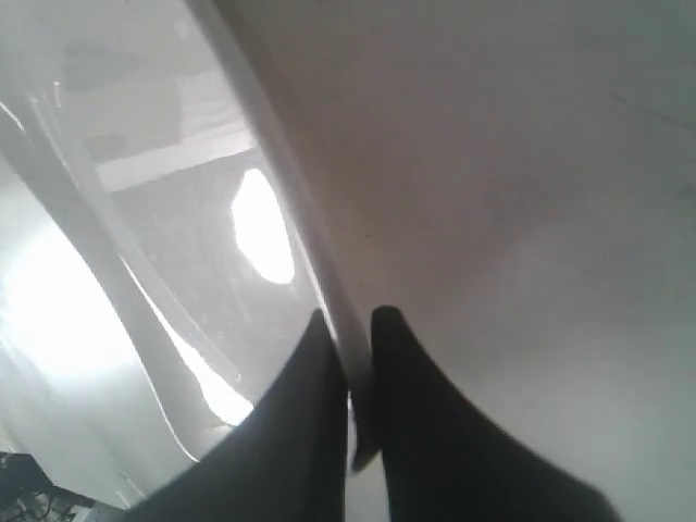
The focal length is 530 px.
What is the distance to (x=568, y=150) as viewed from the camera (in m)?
0.133

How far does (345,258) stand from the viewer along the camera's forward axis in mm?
194

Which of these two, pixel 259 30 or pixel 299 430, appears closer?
pixel 299 430

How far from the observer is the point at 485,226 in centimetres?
15.6

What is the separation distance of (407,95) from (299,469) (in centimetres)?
11.2

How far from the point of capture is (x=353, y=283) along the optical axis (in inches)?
7.72

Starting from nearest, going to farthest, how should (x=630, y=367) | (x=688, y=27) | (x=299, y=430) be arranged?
(x=299, y=430) < (x=688, y=27) < (x=630, y=367)

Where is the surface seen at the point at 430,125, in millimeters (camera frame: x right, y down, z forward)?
(24, -32, 153)

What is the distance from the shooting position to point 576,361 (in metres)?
0.156

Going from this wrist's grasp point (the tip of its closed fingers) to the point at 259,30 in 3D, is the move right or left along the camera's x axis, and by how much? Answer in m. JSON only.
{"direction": "left", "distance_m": 0.028}

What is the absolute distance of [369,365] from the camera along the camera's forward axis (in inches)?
4.09

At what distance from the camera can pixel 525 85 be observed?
0.133 metres

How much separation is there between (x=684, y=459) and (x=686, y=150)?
0.286ft

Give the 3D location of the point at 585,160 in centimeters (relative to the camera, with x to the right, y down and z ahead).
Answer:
(5.8, -1.9, 13.2)

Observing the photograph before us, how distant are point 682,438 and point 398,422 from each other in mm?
106

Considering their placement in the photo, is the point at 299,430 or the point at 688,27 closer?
the point at 299,430

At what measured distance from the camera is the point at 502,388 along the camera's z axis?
17.6 cm

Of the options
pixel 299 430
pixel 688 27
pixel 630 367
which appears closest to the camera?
pixel 299 430

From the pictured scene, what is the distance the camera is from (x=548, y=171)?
0.455ft

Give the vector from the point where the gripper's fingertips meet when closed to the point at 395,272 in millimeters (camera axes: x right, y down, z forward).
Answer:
(17, -20, 63)

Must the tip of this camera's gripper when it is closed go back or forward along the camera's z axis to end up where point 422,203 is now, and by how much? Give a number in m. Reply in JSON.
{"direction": "forward", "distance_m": 0.046}

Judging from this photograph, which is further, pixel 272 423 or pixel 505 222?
pixel 505 222

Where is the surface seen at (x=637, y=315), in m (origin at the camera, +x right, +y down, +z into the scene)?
(0.076, 0.020, 0.141)

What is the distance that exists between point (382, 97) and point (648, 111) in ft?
0.230

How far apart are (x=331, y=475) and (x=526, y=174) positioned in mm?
101

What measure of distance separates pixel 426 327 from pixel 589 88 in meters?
0.093

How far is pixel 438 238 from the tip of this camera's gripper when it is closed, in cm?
6.4
